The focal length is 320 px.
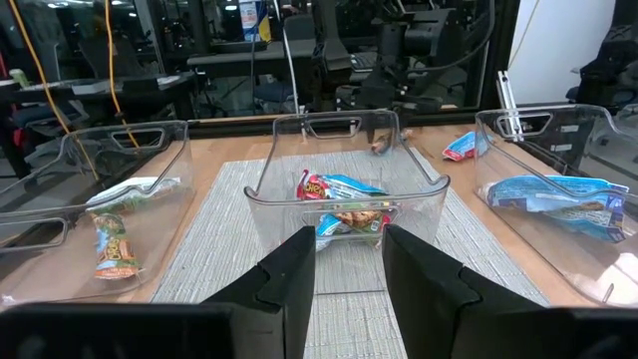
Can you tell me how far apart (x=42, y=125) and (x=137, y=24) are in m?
1.002

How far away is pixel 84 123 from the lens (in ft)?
5.858

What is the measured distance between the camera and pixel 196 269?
34.1 cm

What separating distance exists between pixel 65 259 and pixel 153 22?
98.31 inches

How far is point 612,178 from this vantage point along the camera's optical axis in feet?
1.455

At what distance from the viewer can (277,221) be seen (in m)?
0.268

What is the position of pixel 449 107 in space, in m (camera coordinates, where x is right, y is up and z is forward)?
(0.314, 0.187, 0.793)

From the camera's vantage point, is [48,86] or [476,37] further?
[48,86]

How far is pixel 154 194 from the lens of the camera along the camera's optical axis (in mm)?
350

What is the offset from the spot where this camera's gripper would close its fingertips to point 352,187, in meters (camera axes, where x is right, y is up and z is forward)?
(0.028, 0.013, 0.289)

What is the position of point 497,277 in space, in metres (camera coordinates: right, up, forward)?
(0.168, -0.090, 0.305)

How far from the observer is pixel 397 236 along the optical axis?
0.094 metres

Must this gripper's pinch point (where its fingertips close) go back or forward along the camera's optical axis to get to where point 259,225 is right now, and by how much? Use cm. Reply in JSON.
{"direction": "forward", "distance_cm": 16.8}

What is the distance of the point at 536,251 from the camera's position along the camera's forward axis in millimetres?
338

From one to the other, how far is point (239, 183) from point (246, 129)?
0.894 feet

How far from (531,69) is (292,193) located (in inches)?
29.80

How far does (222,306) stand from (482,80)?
31.18 inches

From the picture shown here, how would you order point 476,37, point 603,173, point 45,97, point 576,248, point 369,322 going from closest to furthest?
point 369,322
point 576,248
point 603,173
point 476,37
point 45,97

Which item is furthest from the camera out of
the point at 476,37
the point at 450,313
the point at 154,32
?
the point at 154,32

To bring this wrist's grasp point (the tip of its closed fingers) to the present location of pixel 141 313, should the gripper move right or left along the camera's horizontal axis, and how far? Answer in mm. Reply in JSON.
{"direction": "left", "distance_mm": 29}

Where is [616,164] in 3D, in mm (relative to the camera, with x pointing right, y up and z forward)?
(409, 26, 443)

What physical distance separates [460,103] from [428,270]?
0.815 meters

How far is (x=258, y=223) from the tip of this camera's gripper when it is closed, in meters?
0.179

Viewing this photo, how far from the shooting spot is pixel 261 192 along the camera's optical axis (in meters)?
0.315

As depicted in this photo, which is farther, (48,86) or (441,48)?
(48,86)

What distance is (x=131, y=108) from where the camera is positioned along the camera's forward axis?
181.4 cm

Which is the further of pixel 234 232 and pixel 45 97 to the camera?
pixel 45 97
